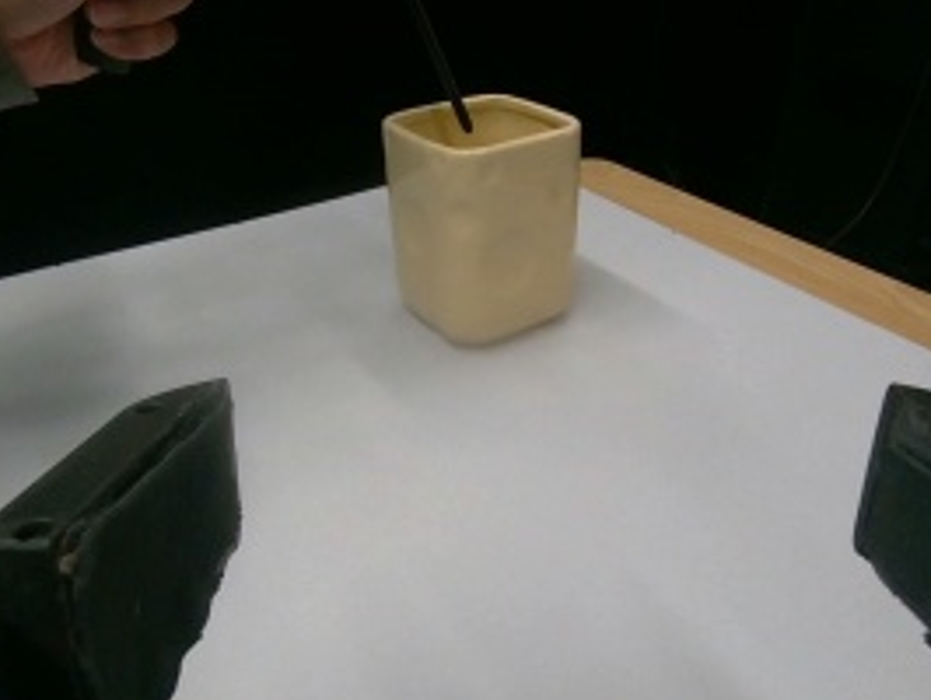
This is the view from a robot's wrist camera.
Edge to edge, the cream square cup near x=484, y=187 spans 0.096 metres.
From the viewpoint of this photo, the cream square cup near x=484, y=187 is 0.355 metres away.
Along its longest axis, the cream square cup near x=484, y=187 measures 0.139 metres.
